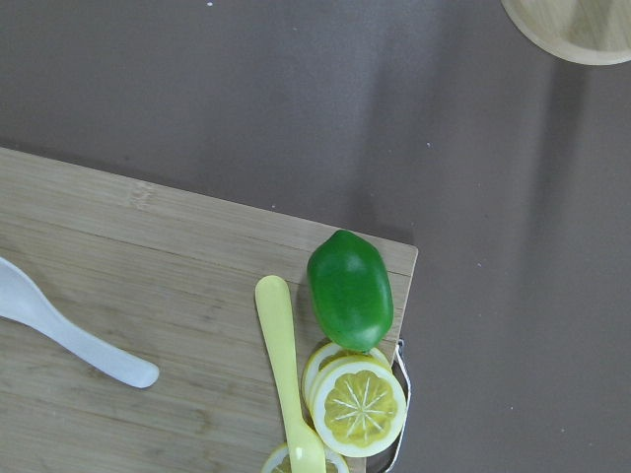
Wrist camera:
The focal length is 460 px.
Depth to the point at (14, 402), please. Give it in m. Format: JSON
Answer: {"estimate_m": 0.293}
the point at (339, 195) further than 0.4 metres from cam
Format: JSON
Answer: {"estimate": false}
Find the distance between the point at (171, 425) and the camera. Give it in m. Format: JSON
Answer: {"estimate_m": 0.295}
How far off is the point at (339, 195) from the point at (381, 20) (m)? Format: JSON
Answer: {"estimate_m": 0.129}
